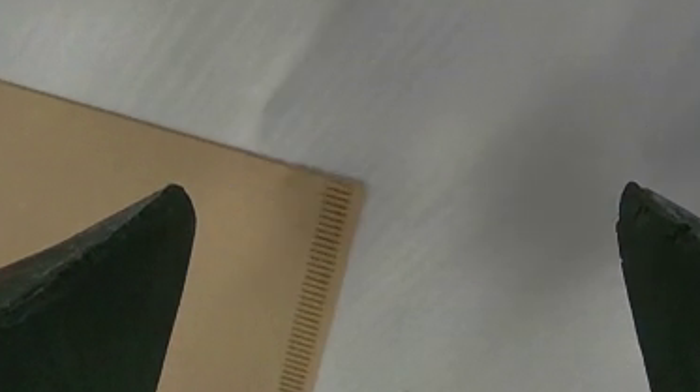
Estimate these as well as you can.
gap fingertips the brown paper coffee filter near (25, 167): 4.0 inches
